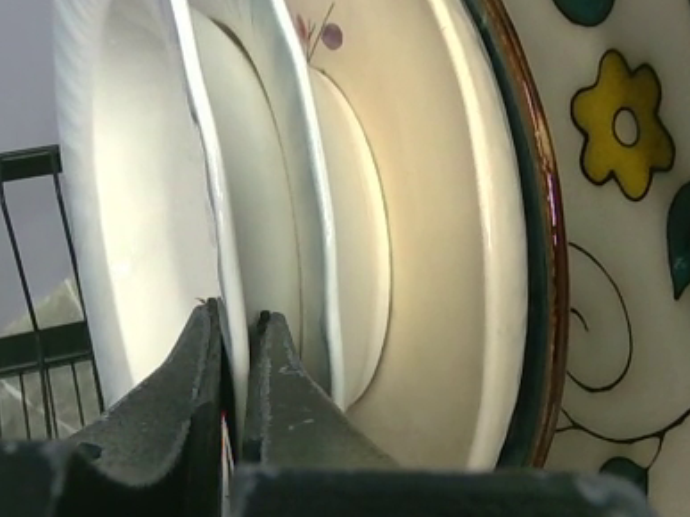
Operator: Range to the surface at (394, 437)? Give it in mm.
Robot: Depth: 178 millimetres.
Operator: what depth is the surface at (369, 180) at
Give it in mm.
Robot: Its depth is about 182 millimetres.
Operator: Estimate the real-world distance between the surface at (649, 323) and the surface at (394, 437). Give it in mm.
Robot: Looks like 66 millimetres.
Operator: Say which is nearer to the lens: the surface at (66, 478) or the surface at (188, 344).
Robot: That would be the surface at (66, 478).
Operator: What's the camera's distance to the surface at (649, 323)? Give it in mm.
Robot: It's 171 millimetres away.
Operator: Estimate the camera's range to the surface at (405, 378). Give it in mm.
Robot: The depth is 174 millimetres.
